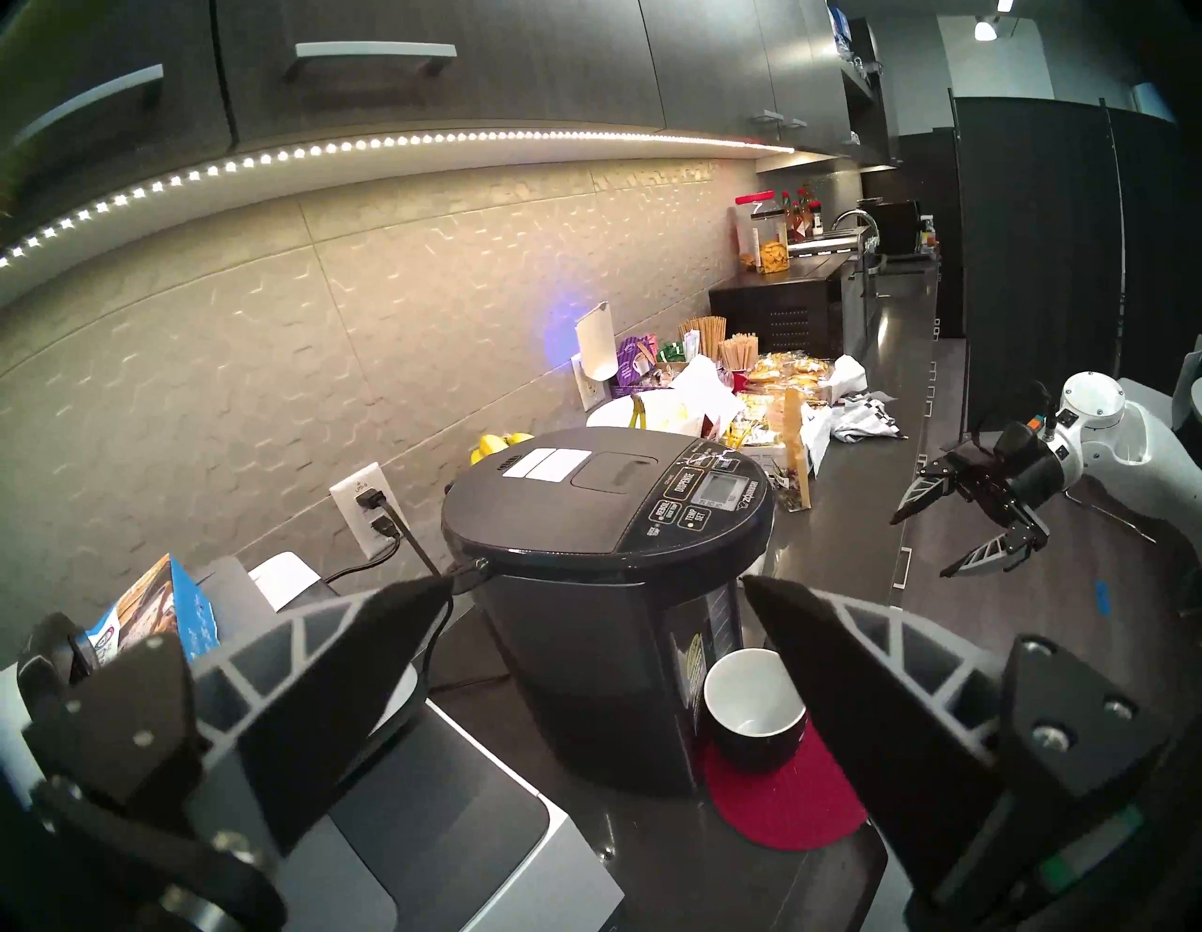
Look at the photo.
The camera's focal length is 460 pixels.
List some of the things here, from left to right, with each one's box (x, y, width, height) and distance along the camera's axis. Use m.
1. purple snack bag: [616, 336, 39, 52]; 1.045 m
2. red round mat: [703, 722, 164, 129]; 0.390 m
3. black and white cup: [703, 648, 103, 124]; 0.447 m
4. clear jar with red lid: [735, 190, 53, 83]; 1.251 m

